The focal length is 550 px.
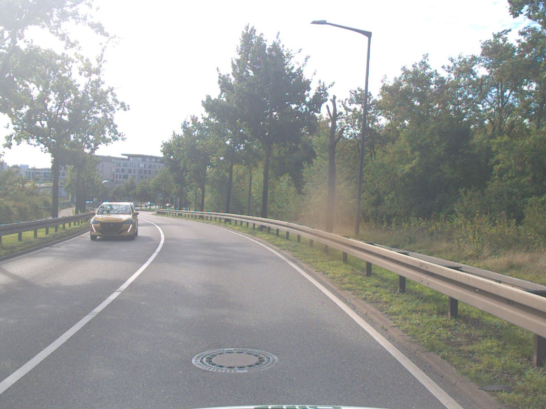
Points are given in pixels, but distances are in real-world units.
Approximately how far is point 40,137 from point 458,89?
2446 centimetres

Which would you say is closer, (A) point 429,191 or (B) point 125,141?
(B) point 125,141

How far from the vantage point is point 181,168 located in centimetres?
5420

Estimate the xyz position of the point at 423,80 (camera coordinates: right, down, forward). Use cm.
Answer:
(1068, -842, 3917)

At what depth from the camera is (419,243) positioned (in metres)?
19.3

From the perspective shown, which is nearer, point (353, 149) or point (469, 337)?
point (469, 337)

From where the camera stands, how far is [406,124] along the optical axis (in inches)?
1761

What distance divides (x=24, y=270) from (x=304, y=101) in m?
17.2

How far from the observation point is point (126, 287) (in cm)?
1007

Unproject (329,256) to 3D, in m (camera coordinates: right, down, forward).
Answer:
(1.44, 1.26, 14.04)

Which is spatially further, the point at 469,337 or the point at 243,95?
the point at 243,95

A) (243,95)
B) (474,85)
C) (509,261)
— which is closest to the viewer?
(509,261)

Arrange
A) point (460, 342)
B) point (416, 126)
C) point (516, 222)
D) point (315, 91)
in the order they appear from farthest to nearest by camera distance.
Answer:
point (416, 126)
point (315, 91)
point (516, 222)
point (460, 342)

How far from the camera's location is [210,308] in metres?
8.03

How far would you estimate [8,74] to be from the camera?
50.1 feet

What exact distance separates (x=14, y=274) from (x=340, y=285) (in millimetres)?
6972

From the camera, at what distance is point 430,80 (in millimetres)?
40701

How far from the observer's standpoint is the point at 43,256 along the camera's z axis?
1537 cm

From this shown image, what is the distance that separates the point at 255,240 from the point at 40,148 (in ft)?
40.0

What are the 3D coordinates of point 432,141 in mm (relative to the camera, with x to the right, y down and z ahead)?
(10237, -3844, 35459)

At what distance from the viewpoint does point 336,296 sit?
9.09m

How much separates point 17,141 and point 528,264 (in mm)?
25626

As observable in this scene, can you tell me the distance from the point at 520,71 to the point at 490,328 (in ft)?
81.9
